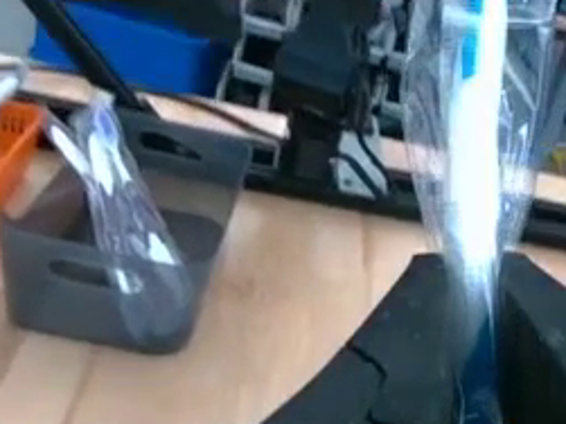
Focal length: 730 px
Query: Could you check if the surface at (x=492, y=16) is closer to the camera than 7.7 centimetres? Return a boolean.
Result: False
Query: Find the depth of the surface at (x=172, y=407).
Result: 48 centimetres.
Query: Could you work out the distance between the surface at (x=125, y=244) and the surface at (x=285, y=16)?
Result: 187 centimetres.
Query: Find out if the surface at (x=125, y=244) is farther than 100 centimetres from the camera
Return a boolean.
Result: False
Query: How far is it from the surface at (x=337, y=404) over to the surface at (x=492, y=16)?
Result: 7 centimetres.
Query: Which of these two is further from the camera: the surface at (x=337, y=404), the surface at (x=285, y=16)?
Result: The surface at (x=285, y=16).
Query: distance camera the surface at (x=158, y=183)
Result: 65 centimetres.
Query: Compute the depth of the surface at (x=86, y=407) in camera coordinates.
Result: 47 centimetres.
